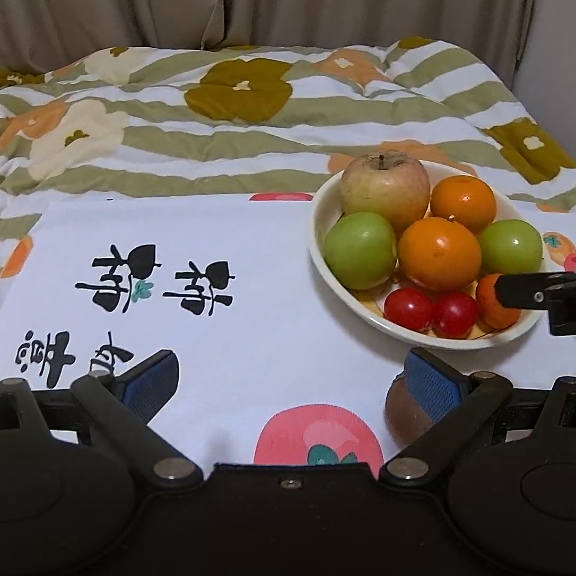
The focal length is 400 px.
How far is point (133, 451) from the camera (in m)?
0.065
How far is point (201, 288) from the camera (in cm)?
29.1
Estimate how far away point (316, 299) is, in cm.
28.5
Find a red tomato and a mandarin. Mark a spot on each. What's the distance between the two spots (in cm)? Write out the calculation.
Red tomato: at (407, 307), depth ≈ 24.4 cm
Mandarin: at (439, 254), depth ≈ 24.9 cm
Gap in the image plane ≈ 4.2 cm
Depth gap = 24.9 - 24.4 = 0.5 cm
Straight-line distance = sqrt(gap in the image plane^2 + depth gap^2) = sqrt(4.2^2 + 0.5^2) = 4.2 cm
